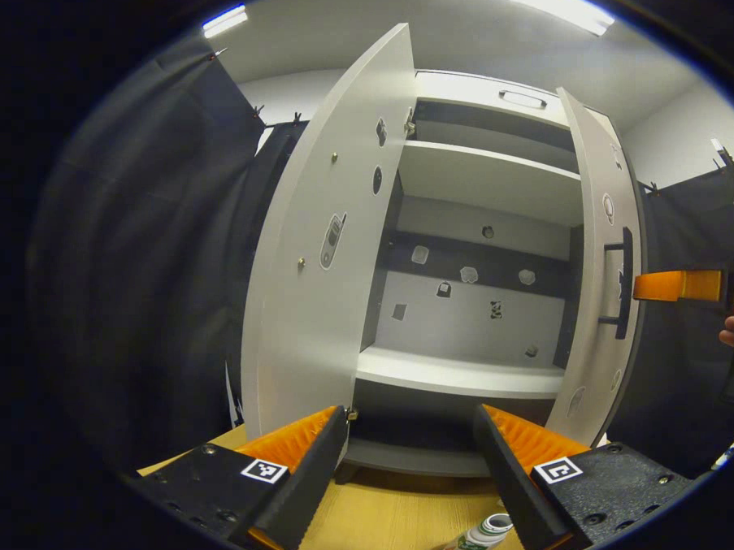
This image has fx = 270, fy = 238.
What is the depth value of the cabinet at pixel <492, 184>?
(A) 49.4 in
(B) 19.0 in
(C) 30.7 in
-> B
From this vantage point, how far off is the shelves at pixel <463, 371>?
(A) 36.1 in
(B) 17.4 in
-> B
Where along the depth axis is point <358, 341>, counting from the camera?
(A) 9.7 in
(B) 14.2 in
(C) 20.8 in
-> B
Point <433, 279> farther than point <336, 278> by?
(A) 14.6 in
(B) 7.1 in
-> A
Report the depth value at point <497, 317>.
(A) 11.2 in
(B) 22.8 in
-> B
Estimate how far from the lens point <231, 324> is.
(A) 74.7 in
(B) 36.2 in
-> B
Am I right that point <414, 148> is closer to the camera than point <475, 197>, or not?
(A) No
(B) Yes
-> B
